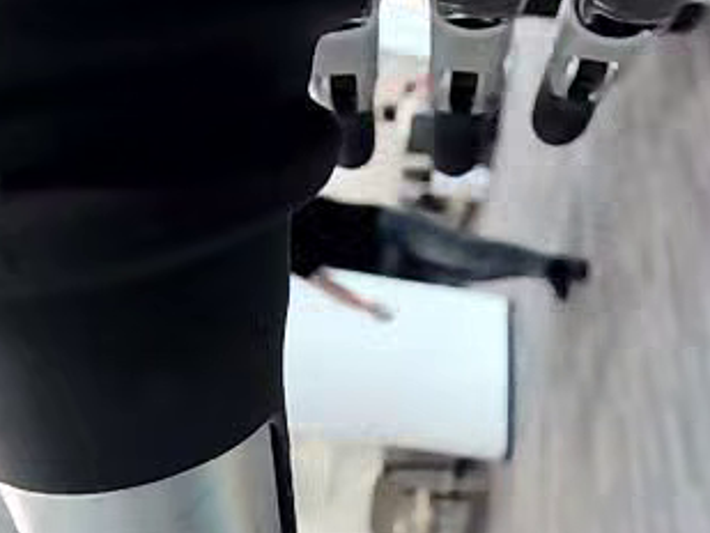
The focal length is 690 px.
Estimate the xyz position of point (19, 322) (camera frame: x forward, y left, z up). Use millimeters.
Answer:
(53, 25, -4)

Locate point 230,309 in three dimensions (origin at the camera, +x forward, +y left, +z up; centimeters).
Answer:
(5.8, 1.0, -0.4)

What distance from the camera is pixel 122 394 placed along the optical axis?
58mm

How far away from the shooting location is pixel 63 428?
2.30 inches

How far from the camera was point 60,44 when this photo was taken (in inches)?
1.77

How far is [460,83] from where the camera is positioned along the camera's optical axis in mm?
127

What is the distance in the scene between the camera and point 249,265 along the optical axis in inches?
2.27

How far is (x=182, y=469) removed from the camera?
0.064 metres

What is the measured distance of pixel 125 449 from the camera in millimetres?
61

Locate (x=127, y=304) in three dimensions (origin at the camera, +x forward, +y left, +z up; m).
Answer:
(0.054, 0.017, -0.003)

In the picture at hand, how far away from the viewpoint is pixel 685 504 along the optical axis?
1.420 meters

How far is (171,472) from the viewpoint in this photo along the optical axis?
0.064 m

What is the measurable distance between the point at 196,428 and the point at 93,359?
0.039 ft
